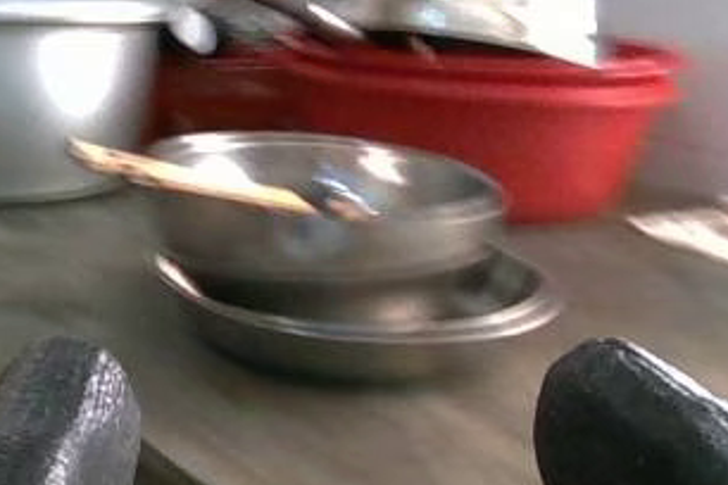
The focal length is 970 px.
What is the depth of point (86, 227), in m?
0.570
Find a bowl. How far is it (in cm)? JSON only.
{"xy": [462, 219], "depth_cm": 38.3}
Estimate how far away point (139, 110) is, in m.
0.646
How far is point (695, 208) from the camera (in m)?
0.713
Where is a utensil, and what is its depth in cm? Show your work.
Pixel: (453, 326)
Endpoints: (190, 320), (556, 309)
Apparent size = √((556 - 190)² + (320 - 309)²) = 366 px
Physical size ≈ 14.6 cm
Depth = focal length × physical size / apparent size = 970 × 14.6 / 366 = 38.7 cm
